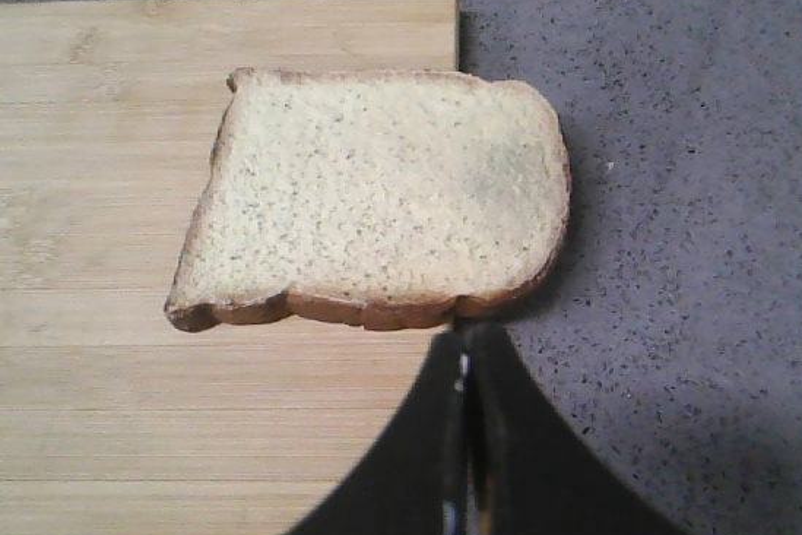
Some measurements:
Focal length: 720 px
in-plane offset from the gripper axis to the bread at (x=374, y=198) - 3.7cm left / 2.6cm down.
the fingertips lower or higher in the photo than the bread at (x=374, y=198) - Lower.
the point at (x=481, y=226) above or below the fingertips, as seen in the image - Above.
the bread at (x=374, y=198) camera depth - 26.7cm.
